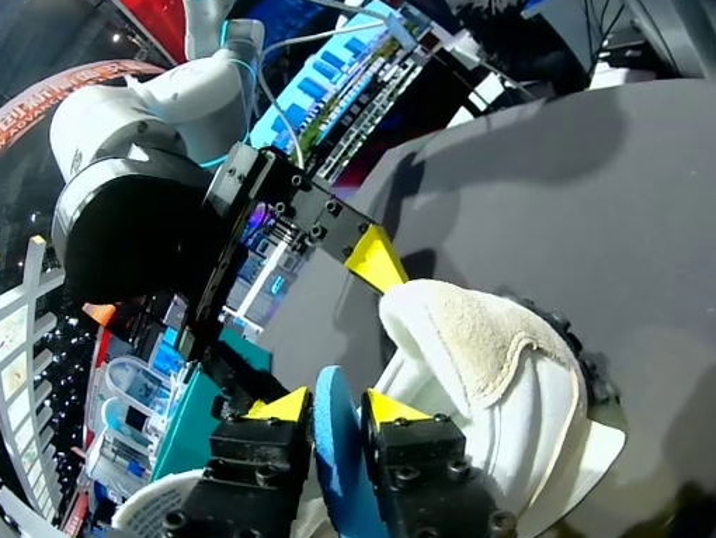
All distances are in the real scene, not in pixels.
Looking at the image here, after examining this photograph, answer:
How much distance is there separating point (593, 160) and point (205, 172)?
283mm

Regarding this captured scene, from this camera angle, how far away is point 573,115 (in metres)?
0.210

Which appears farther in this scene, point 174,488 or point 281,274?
point 281,274

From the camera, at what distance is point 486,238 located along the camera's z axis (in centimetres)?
25.2

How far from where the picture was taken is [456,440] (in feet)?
0.206

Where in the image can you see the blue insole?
[341, 467]

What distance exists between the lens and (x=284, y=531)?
0.041 meters

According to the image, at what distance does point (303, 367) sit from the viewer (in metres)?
0.446

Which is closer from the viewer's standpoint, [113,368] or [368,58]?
[368,58]

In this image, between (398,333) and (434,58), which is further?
(434,58)

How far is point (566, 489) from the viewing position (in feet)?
0.247

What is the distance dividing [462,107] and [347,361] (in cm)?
263.7

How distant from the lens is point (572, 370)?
0.072 meters

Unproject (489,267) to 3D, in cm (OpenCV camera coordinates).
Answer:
(10.8, -0.2, 22.8)

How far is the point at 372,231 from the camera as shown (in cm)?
11.7

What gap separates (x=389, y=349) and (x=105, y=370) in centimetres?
609.7

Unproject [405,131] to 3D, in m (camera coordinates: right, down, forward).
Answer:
(0.392, -1.141, 2.259)

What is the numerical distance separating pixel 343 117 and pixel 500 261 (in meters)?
2.318
